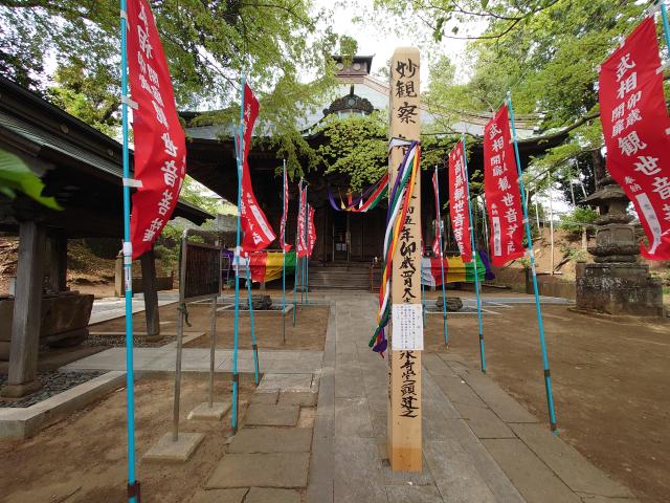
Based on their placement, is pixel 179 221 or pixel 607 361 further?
pixel 179 221

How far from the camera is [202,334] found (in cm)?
642

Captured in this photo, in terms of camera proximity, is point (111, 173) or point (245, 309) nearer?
point (111, 173)

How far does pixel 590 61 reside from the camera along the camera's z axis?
5.84 meters

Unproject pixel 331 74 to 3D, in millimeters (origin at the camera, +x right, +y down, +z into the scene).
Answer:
(-101, -4870, 8266)

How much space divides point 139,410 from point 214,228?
24.2 m

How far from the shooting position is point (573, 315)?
29.5 feet

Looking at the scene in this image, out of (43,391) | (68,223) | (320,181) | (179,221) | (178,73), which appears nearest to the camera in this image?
(43,391)

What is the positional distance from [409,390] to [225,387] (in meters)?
2.68

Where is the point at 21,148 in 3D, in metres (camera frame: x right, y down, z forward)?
(-2.89, -0.95, 2.76)

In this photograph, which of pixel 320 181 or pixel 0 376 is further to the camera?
pixel 320 181

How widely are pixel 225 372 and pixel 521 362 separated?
4726mm

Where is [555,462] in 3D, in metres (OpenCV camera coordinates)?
(1.79, 1.71, 2.43)

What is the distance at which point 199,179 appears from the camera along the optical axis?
48.5ft

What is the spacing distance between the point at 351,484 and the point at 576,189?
3192 cm

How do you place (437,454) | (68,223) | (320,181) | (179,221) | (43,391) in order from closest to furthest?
(437,454) → (43,391) → (68,223) → (320,181) → (179,221)

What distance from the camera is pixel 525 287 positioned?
632 inches

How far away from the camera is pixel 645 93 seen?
8.18 feet

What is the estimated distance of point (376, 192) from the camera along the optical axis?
116 inches

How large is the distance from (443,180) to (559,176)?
52.8 feet

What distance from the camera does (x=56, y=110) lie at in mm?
4473

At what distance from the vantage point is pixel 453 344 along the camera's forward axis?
600cm

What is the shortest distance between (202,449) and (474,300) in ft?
37.2
